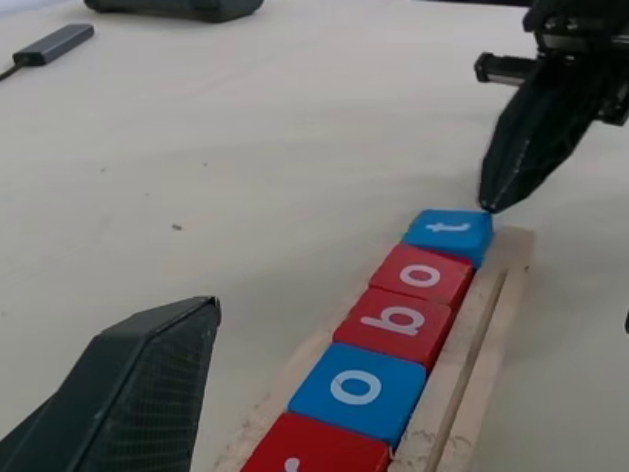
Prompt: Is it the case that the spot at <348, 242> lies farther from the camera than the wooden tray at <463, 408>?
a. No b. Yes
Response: b

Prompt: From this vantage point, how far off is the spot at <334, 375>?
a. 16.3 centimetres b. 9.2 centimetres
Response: a

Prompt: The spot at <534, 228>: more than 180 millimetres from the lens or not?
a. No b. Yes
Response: b

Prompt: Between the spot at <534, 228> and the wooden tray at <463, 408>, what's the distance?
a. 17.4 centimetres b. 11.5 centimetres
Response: b

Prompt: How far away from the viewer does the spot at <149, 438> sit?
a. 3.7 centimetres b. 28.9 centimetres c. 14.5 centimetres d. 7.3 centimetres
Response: d

